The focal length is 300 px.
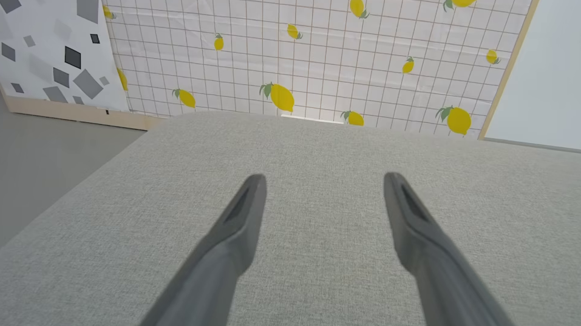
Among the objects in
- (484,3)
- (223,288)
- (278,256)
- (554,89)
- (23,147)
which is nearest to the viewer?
(223,288)

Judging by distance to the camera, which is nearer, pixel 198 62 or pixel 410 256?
pixel 410 256

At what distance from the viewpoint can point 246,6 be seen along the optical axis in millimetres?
871

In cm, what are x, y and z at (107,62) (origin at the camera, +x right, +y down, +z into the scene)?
(-62.2, -34.5, 104.2)

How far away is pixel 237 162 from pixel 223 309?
0.977ft

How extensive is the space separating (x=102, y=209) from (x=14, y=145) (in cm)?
114.2

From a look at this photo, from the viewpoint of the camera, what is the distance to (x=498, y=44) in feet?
2.608

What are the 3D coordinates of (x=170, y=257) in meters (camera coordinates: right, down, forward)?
(-0.097, 0.077, 0.249)

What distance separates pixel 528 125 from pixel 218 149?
3.970 ft

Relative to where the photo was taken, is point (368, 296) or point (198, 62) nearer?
point (368, 296)

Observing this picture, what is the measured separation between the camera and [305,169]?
0.350 m

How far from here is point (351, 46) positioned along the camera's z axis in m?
0.875

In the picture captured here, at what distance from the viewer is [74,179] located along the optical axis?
94.7cm

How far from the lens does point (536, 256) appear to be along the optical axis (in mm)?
243

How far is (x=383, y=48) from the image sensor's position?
86.2 cm

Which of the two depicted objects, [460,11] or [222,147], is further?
[460,11]

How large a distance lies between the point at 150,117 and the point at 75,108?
313 mm

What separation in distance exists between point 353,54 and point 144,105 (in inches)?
30.05

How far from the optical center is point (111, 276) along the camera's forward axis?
0.775ft

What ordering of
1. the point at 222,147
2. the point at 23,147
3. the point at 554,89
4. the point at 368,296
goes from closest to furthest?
1. the point at 368,296
2. the point at 222,147
3. the point at 554,89
4. the point at 23,147

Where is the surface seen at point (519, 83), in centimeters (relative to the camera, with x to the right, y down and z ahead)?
(81.7, -28.4, 97.6)

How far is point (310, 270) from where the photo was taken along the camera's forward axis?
23.6 centimetres

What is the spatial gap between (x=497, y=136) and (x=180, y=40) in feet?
3.895
